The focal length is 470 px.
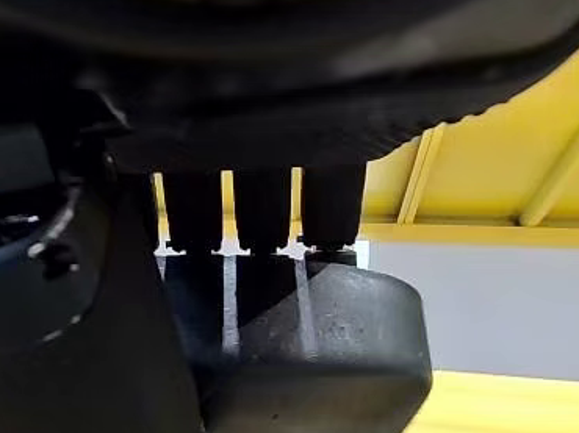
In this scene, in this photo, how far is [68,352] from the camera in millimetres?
57

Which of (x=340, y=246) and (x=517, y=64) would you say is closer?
(x=517, y=64)

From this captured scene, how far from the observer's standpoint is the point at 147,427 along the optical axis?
0.067 metres

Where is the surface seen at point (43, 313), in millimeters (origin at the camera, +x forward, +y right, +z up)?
(54, -30, -12)

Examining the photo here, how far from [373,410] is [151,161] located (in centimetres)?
6.5

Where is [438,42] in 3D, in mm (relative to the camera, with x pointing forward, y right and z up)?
(56, 15, 18)

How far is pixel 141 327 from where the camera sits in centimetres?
6.5

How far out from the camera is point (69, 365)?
5.8cm

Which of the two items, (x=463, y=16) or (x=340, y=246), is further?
(x=340, y=246)

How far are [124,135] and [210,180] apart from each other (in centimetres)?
5.1

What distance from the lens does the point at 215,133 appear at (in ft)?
0.214

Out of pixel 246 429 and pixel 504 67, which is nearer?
pixel 504 67

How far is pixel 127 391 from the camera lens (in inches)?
2.51

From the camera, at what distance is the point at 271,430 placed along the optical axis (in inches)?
3.59

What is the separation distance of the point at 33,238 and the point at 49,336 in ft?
0.043

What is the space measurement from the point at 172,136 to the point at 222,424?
0.185 ft

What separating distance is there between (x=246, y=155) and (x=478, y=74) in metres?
0.031

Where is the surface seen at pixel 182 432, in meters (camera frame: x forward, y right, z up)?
(0.074, -0.018, -0.036)

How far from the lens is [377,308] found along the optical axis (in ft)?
0.344

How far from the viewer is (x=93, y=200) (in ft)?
0.187
